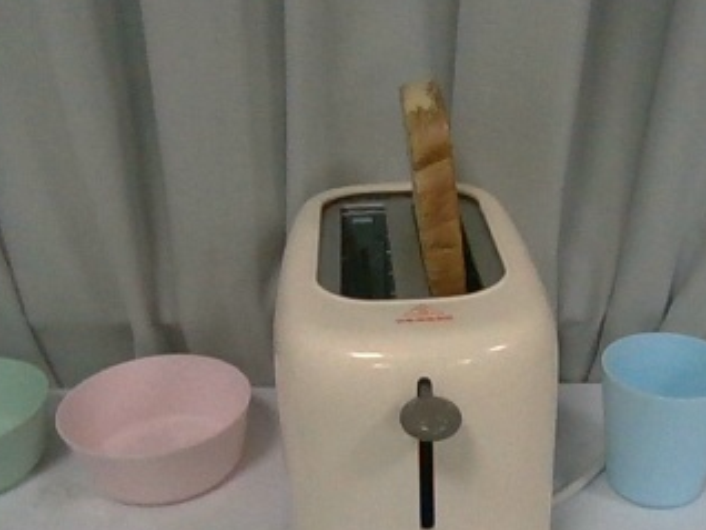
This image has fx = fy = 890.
The camera's distance to the spot at (27,123) comes out to 547 mm.
The camera's distance to the spot at (101,409) comes out to 574 mm.
Measured from the camera, the spot at (536,63) is 505 mm away.
